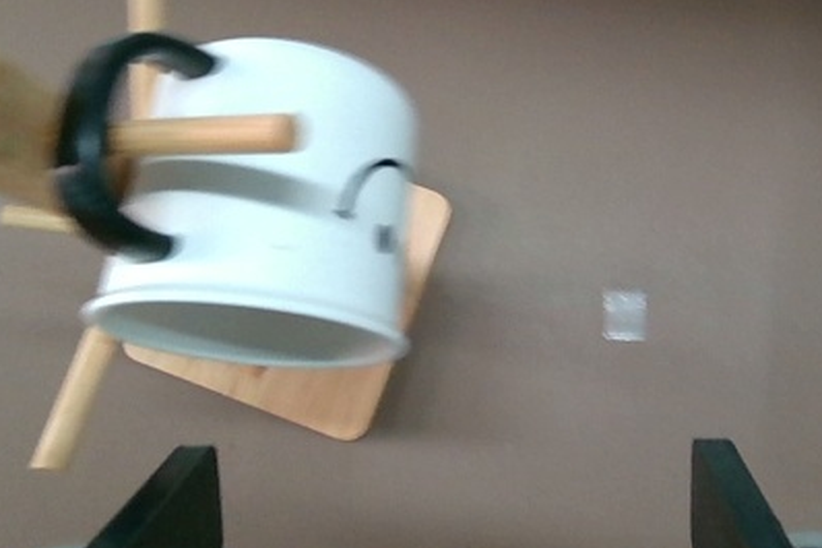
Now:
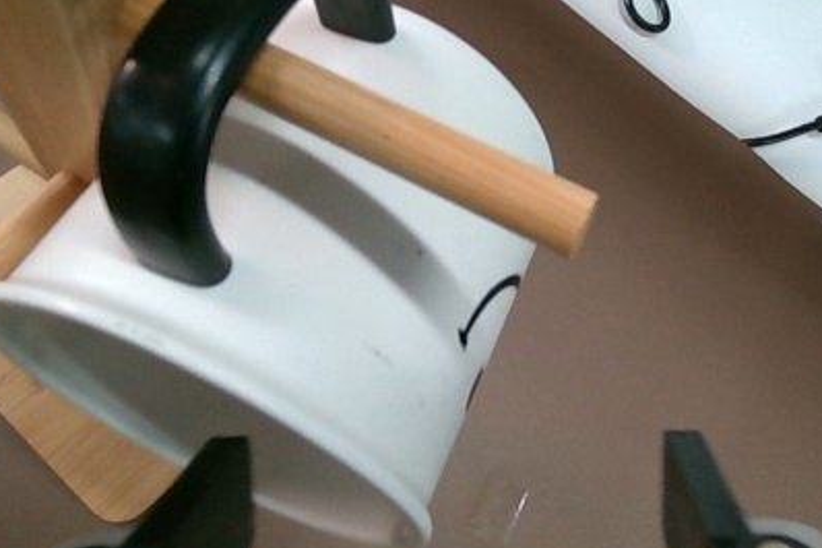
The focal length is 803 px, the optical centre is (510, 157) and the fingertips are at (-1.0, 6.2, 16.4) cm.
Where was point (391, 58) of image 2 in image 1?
[227, 78]
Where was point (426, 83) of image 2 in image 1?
[250, 83]
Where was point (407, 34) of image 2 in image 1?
[233, 56]
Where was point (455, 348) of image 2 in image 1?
[338, 222]
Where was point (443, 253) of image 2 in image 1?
[302, 173]
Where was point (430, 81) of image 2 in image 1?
[253, 80]
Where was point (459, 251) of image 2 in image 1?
[316, 166]
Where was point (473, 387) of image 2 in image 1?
[381, 237]
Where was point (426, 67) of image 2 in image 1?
[248, 72]
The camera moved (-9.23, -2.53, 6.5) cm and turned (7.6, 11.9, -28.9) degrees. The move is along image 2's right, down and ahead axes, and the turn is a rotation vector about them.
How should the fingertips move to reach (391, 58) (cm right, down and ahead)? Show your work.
In image 1: (227, 78)
Lens distortion: small
Corrected for the turn = (227, 78) rotated by (-7.6, -11.9, 28.9) degrees = (91, -2)
Shift in x = 91 − 391 = -300 px
Pixels from centre = 91 − 510 = -419 px
Depth = (focal length × move right − pixels from centre × move ahead) ÷ shift = (803 × (-9.23) − (-419) × 6.5) ÷ (-300) = (-7411.69 − (-2723.5)) ÷ (-300) = -4688.19 ÷ (-300) = 15.6 cm
Right of the camera = (x − centre x) × depth ÷ focal length = (391 − 510) × 15.6 ÷ 803 = -2.3 cm
Down from the camera = (y − centre y) × depth ÷ focal length = (58 − 157) × 15.6 ÷ 803 = -1.9 cm
Offset = (right, down, depth) − fingertips = (-2.3, -1.9, 15.6) − (-1.0, 6.2, 16.4) = (-1.3, -8.1, -0.8) cm
Between the fingers? no
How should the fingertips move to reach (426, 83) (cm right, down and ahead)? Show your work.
In image 1: (250, 83)
Lens distortion: small
Corrected for the turn = (250, 83) rotated by (-7.6, -11.9, 28.9) degrees = (111, 16)
Shift in x = 111 − 426 = -315 px
Pixels from centre = 111 − 510 = -399 px
Depth = (focal length × move right − pixels from centre × move ahead) ÷ shift = (803 × (-9.23) − (-399) × 6.5) ÷ (-315) = (-7411.69 − (-2593.5)) ÷ (-315) = -4818.19 ÷ (-315) = 15.3 cm
Right of the camera = (x − centre x) × depth ÷ focal length = (426 − 510) × 15.3 ÷ 803 = -1.6 cm
Down from the camera = (y − centre y) × depth ÷ focal length = (83 − 157) × 15.3 ÷ 803 = -1.4 cm
Offset = (right, down, depth) − fingertips = (-1.6, -1.4, 15.3) − (-1.0, 6.2, 16.4) = (-0.6, -7.6, -1.1) cm
Between the fingers? no
